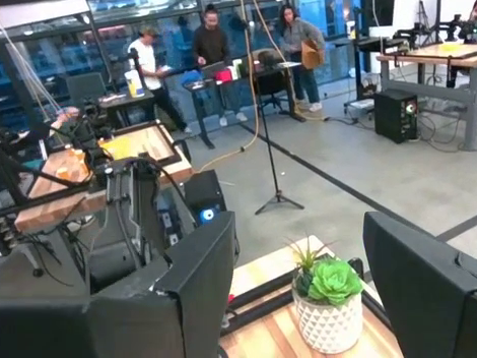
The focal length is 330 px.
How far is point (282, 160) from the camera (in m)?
3.802
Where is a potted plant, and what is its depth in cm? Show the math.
Position in the image: (328, 286)
Endpoints: (293, 298), (360, 298)
Span in the image = 360 - 293 = 67 px
True span ≈ 12.5 cm
Distance from the camera = focal length × true span / span in the image = 330 × 12.5 / 67 = 61.6 cm
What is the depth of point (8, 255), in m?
1.513
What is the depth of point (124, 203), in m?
0.476
